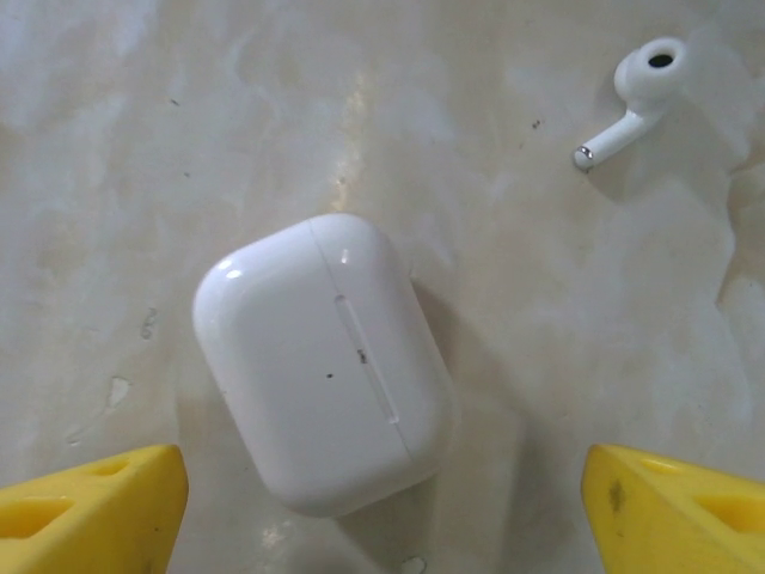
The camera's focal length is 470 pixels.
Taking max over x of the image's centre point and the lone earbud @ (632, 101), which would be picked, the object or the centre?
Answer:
The object
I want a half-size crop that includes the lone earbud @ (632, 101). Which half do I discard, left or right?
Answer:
Left
